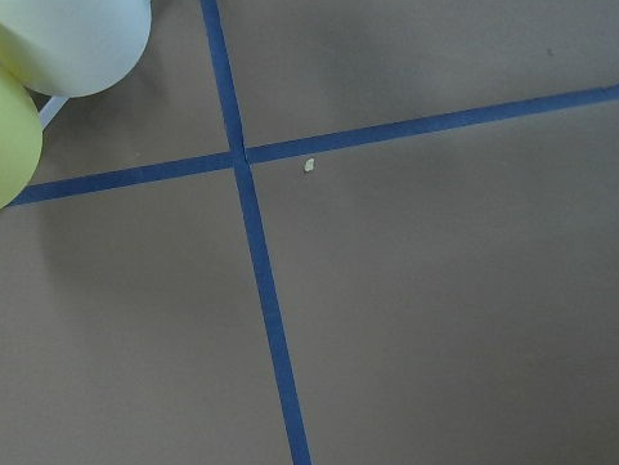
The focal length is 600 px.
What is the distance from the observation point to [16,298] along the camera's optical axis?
0.318m

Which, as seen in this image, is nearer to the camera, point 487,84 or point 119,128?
point 119,128

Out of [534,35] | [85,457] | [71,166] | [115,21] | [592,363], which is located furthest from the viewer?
[534,35]

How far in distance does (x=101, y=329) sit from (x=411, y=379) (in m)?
0.175

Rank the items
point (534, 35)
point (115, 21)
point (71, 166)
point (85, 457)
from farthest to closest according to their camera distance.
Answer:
1. point (534, 35)
2. point (71, 166)
3. point (85, 457)
4. point (115, 21)

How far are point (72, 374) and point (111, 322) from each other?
1.33 inches

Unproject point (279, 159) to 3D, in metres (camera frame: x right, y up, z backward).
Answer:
(-0.017, 0.043, -0.351)

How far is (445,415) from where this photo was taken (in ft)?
1.118

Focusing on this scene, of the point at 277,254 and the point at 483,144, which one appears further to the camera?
the point at 483,144

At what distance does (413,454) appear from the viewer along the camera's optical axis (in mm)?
335

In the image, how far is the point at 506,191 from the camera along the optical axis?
1.205 feet

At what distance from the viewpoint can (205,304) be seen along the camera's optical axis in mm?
332

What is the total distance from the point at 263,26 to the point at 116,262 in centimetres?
16.5

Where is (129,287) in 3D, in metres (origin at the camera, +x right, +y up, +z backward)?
(-0.100, -0.031, -0.328)

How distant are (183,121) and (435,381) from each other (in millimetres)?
208

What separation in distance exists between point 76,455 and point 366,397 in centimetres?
16.0

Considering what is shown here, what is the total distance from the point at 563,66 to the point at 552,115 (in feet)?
0.110

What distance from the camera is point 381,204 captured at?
355mm

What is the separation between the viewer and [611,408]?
355mm

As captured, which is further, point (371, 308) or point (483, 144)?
point (483, 144)

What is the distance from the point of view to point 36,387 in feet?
1.025

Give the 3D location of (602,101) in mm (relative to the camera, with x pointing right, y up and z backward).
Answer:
(183, 82, -386)

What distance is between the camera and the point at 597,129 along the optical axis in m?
0.382
